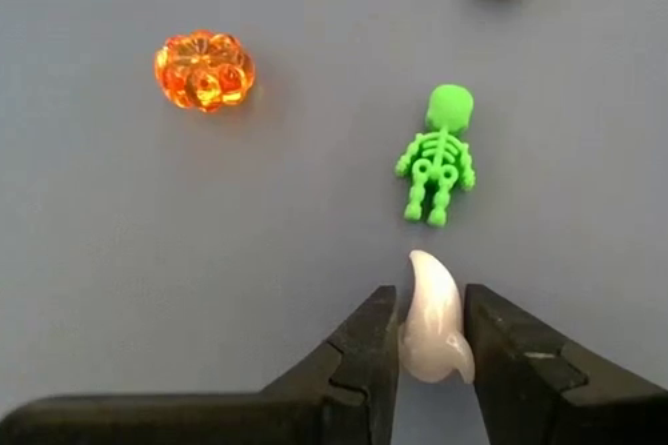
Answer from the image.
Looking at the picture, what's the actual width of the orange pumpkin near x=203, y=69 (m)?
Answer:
0.023
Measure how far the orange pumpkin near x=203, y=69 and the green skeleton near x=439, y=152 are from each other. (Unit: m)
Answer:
0.061
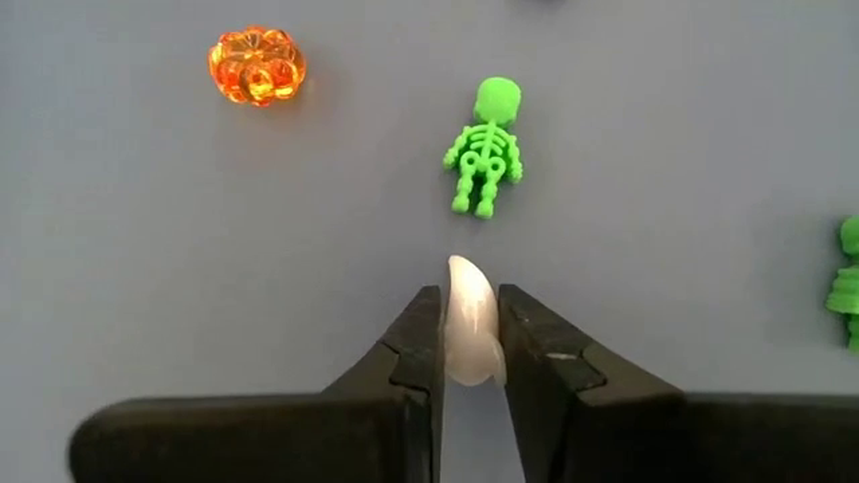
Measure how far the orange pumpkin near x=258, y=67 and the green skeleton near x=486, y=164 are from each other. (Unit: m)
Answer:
0.062
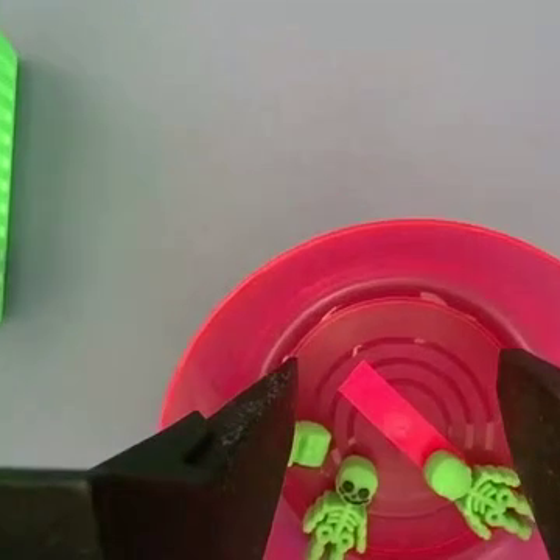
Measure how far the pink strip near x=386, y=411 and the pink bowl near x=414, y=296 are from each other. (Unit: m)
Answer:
0.036
